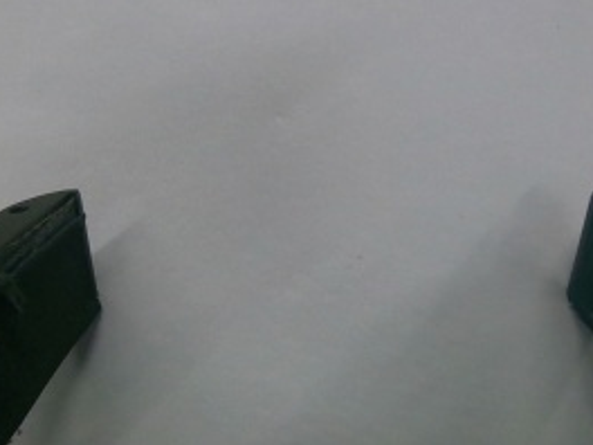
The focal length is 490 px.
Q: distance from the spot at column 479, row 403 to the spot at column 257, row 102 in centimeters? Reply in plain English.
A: About 7.9 centimetres, straight-line.
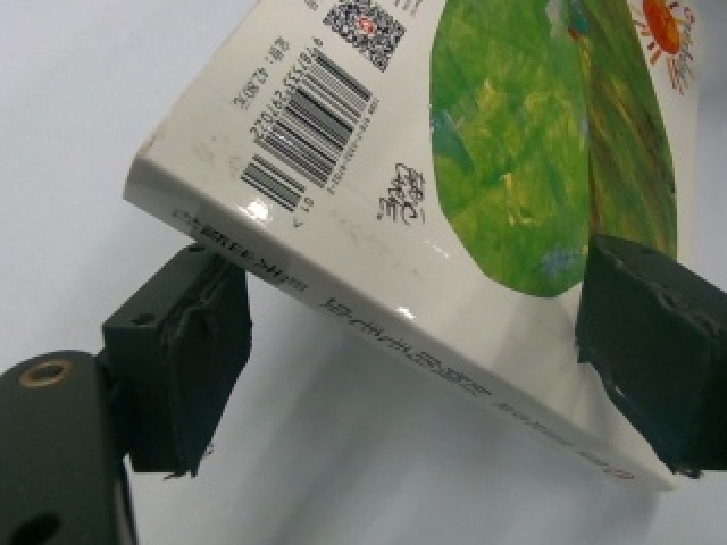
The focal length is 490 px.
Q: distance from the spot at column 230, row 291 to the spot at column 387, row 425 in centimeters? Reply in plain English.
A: About 6.4 centimetres, straight-line.
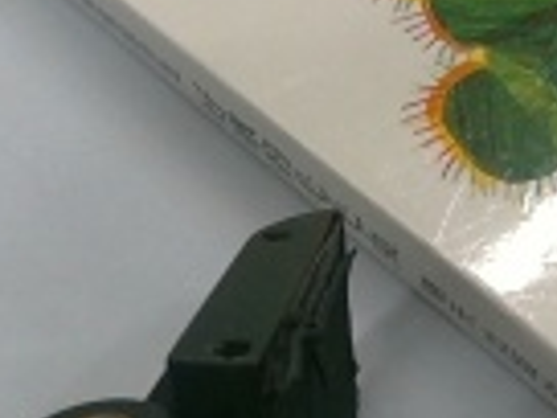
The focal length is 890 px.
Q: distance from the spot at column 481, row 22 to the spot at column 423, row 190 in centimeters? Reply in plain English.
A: About 2.8 centimetres, straight-line.
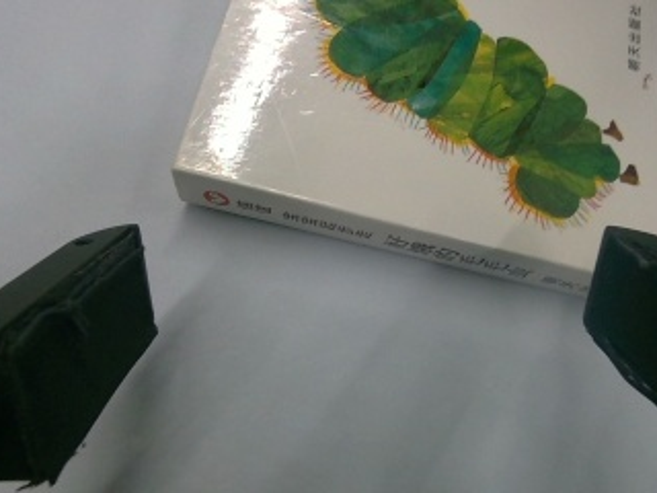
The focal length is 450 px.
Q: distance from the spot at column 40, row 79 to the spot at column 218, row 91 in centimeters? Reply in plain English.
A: About 6.3 centimetres, straight-line.
